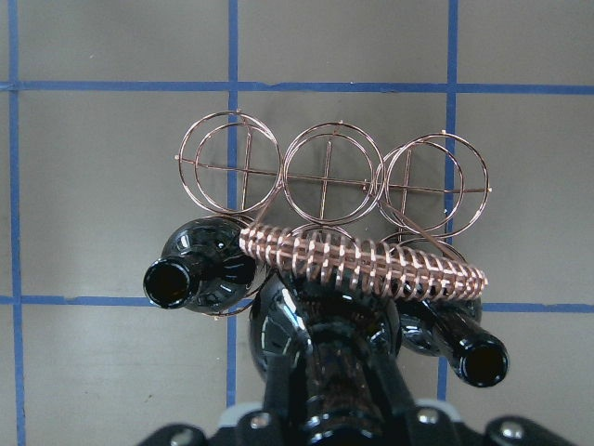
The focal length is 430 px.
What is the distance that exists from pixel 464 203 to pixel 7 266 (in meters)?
0.514

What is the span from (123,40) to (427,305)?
412mm

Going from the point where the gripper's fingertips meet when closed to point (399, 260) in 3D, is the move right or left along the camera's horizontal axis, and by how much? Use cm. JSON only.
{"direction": "right", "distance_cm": 2.4}

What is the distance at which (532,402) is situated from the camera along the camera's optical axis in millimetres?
481

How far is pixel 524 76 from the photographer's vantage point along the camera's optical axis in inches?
18.03

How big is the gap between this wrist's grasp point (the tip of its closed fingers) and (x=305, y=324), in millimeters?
25

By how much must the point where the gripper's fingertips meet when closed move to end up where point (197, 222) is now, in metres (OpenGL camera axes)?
(-0.087, 0.058, -0.151)

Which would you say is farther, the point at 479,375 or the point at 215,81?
the point at 215,81

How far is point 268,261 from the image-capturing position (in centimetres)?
15.5

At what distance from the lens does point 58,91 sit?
46.8 cm

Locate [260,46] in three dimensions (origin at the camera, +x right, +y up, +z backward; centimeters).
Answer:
(-4.5, 18.6, -46.1)

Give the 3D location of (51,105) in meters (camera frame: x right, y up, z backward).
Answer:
(-0.276, 0.126, -0.469)

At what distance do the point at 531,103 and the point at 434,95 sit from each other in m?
0.104

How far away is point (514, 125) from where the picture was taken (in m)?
0.462

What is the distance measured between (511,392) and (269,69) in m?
0.448

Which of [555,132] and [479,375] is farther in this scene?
[555,132]

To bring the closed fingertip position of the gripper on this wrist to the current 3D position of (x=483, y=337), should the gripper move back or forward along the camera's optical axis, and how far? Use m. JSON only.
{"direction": "forward", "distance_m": 0.064}

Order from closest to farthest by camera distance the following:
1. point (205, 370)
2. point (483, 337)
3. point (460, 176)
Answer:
point (483, 337) → point (460, 176) → point (205, 370)

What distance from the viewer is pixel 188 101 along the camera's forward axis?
0.466m

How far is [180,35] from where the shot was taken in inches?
18.17

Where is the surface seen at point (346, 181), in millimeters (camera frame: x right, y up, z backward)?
(48, 42, -463)

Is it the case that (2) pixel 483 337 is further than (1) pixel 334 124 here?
No

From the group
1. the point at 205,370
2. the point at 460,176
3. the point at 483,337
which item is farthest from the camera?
the point at 205,370

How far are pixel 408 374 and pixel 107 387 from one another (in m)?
0.343

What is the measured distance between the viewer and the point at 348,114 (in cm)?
46.3

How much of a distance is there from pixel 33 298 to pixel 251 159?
29.3 centimetres

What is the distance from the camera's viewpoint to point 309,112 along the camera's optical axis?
0.464 meters
